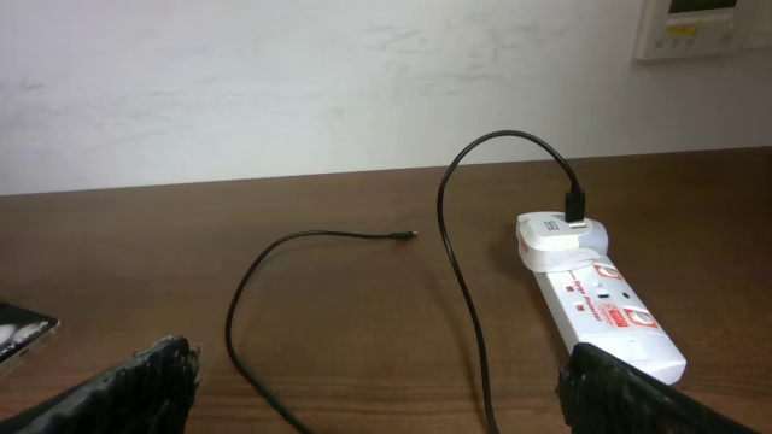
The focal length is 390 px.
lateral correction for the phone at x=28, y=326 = Left
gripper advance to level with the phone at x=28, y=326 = 213 mm
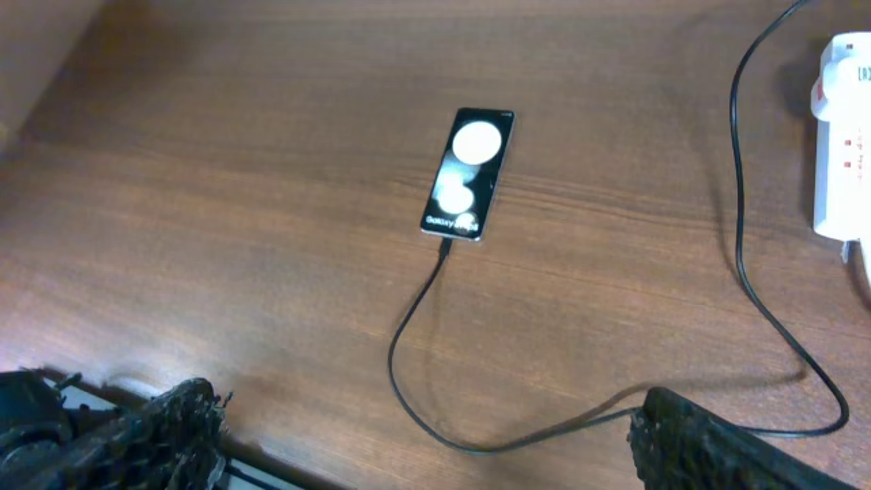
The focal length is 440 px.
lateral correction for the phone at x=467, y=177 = Right
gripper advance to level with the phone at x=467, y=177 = 411 mm
